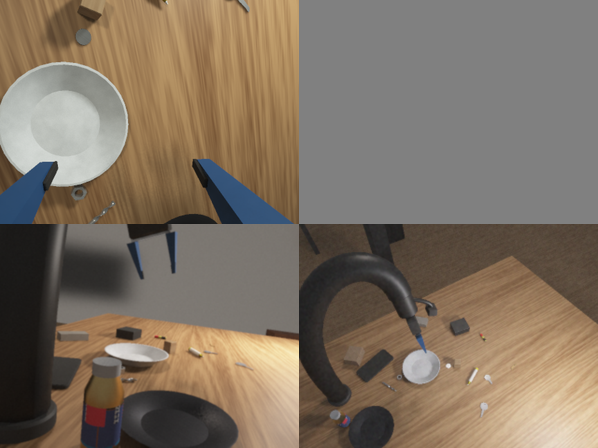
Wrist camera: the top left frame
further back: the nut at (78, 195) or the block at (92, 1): The nut.
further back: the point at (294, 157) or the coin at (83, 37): The point at (294, 157).
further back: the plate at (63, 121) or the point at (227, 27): The point at (227, 27).
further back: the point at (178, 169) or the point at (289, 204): The point at (289, 204).
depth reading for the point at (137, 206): 15 inches.
